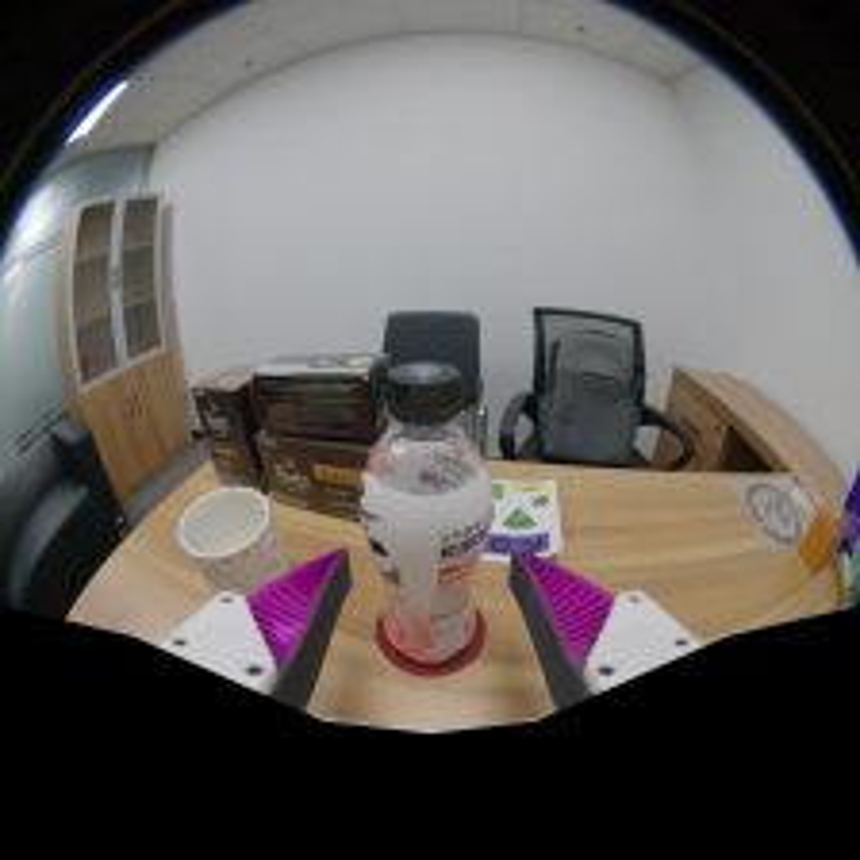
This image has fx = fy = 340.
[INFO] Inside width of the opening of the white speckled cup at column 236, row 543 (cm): 8.6
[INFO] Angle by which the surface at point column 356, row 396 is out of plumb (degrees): 0
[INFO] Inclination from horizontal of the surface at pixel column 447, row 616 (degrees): 89
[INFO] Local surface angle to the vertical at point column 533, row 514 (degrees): 82
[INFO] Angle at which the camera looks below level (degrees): 27
